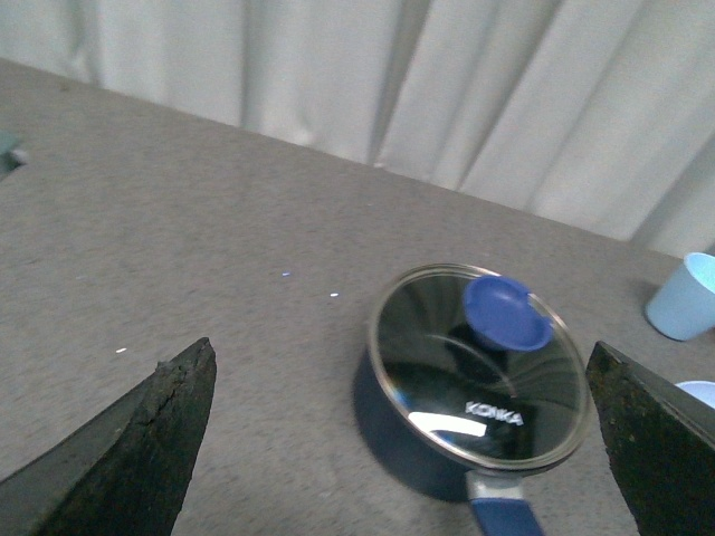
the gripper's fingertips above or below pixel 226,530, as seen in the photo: above
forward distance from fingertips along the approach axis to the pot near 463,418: 4.5 in
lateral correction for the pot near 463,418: right
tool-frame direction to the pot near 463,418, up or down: down
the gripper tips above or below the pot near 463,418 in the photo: above
